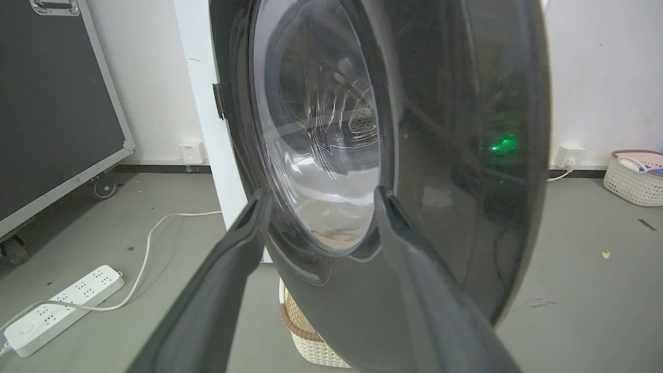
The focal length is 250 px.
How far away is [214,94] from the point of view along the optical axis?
1.418 ft

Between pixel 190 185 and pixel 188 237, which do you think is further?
pixel 190 185

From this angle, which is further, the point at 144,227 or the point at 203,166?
the point at 203,166

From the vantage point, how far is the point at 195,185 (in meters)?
1.113

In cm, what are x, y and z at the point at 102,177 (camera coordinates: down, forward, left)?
(-1.3, 100.8, 92.5)

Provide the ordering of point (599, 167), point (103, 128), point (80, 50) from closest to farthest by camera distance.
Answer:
point (80, 50) < point (103, 128) < point (599, 167)

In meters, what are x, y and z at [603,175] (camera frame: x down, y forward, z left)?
(-0.022, 1.083, -1.258)

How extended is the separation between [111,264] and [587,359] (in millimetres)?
1227

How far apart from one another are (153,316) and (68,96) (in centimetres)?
78.0

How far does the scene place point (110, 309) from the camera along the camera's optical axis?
606 mm

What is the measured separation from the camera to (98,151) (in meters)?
0.928

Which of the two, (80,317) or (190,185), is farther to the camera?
(190,185)

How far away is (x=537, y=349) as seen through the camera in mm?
512

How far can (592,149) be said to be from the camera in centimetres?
103.9

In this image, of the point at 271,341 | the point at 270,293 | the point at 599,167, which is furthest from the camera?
the point at 599,167

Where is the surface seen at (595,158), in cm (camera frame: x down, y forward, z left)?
(-9.9, 105.7, -118.9)

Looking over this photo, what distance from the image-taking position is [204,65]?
1.440ft

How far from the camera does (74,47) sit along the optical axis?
801 mm

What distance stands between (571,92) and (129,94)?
1770 millimetres

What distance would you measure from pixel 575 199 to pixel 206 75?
1349 mm

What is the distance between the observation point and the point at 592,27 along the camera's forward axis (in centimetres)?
80.5

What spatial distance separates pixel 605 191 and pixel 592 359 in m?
0.882

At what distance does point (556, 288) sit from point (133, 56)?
1591 millimetres
